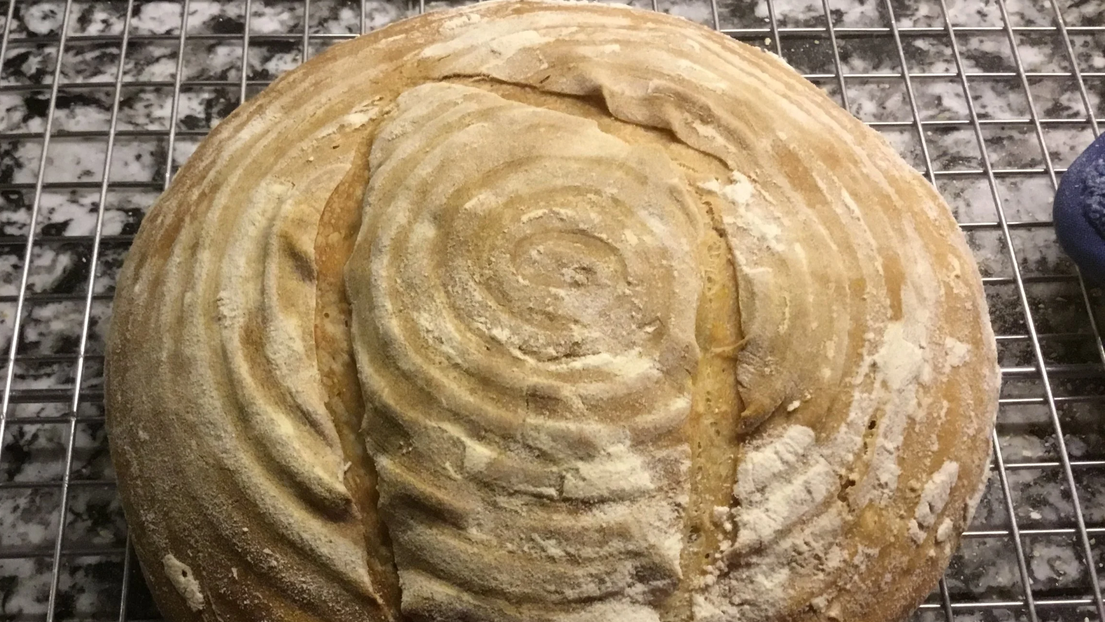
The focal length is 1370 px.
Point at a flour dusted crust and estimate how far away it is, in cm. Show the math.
Position in the image: (544, 407)
Edges: (112, 450), (994, 358)
Span in pixels = sqrt((994 - 112)^2 + (450 - 358)^2) = 887 px
True span: about 23.5 cm
Depth = focal length * true span / span in pixels = 1370 * 23.5 / 887 = 36.3 cm
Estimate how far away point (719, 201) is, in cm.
37.4
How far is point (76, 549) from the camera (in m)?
0.46
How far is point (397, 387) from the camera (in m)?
0.35
